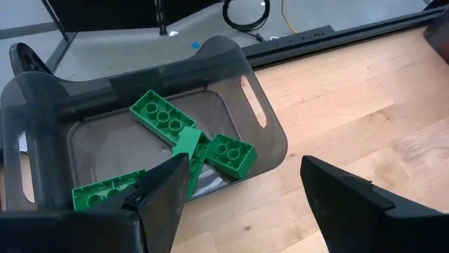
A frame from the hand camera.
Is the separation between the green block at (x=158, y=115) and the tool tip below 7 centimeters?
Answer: no
